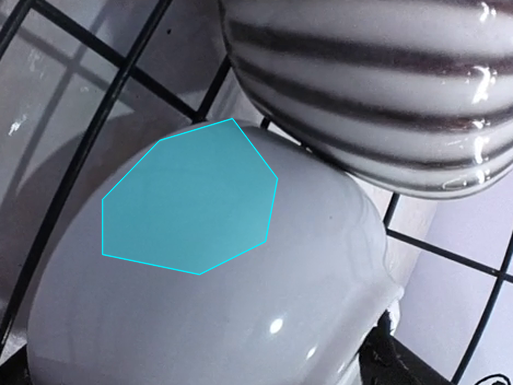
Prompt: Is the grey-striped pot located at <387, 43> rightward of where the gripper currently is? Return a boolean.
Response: true

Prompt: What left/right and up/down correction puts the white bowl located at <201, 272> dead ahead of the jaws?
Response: 1 mm to the left, 42 mm up

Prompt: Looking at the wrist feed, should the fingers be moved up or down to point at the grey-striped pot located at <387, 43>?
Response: up

